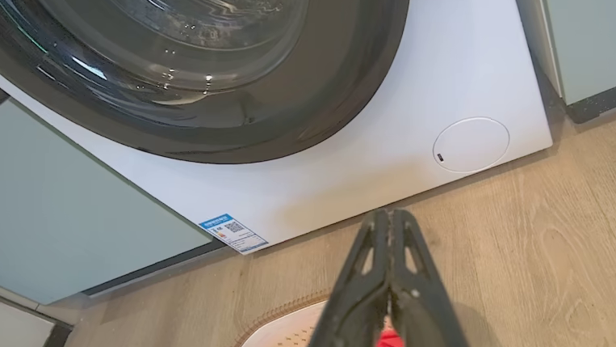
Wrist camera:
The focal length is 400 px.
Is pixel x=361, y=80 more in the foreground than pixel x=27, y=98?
yes
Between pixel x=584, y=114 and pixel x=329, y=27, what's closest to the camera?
pixel x=329, y=27
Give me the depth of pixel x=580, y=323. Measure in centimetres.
41.6
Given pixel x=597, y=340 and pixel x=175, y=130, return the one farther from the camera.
pixel x=175, y=130
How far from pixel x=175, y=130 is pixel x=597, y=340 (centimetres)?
57.1
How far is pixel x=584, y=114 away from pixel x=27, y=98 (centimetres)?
77.8
